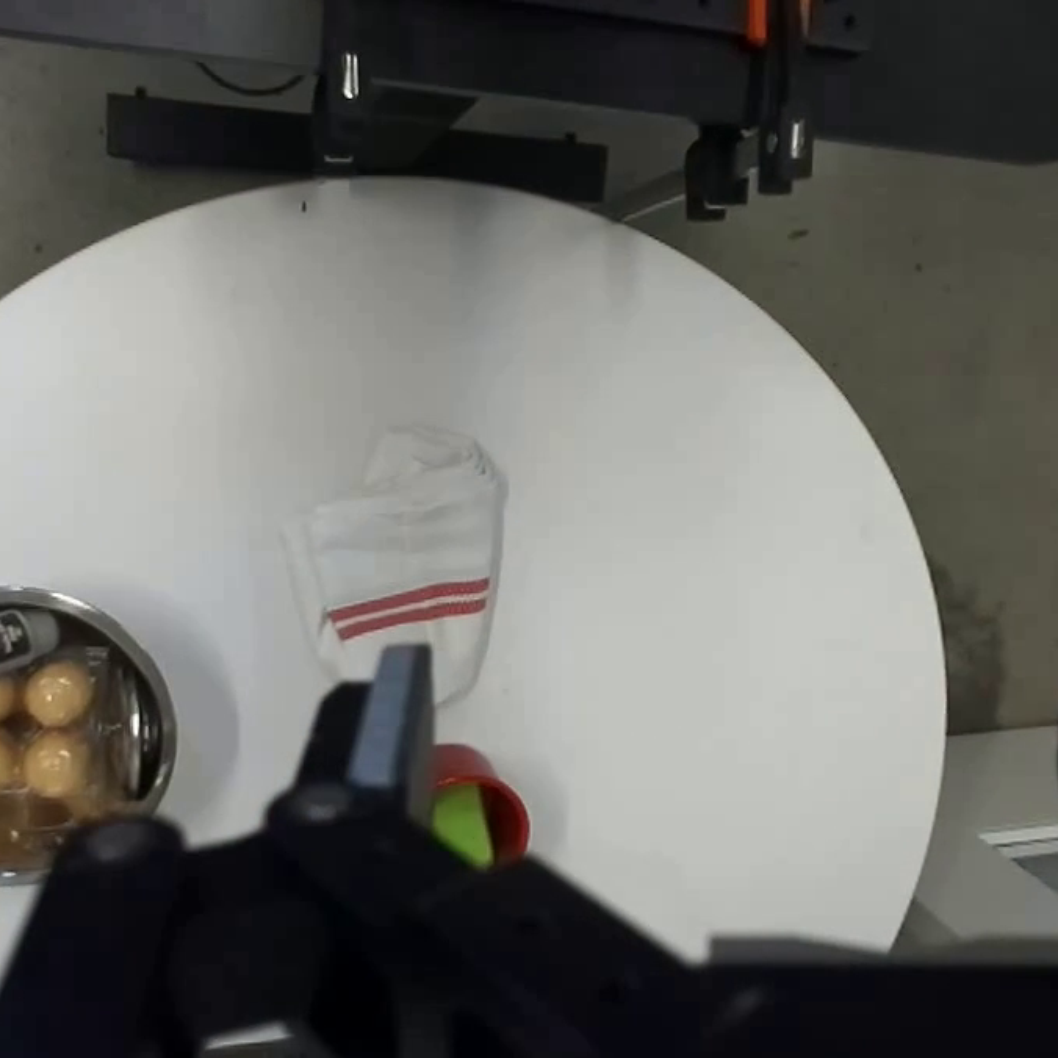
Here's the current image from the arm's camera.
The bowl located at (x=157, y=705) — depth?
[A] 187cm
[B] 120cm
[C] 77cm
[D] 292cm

C

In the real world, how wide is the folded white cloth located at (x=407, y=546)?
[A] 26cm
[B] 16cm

B

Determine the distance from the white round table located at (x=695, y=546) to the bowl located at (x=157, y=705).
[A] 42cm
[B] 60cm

A

